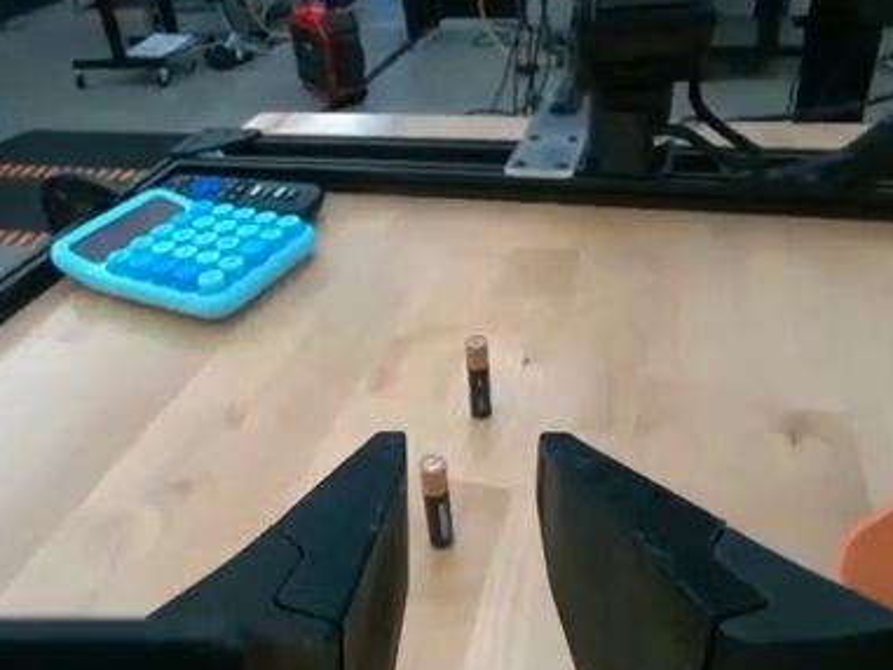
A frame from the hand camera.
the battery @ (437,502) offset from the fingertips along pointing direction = 15.8cm
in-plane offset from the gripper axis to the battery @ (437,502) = left: 0.2cm; down: 10.4cm
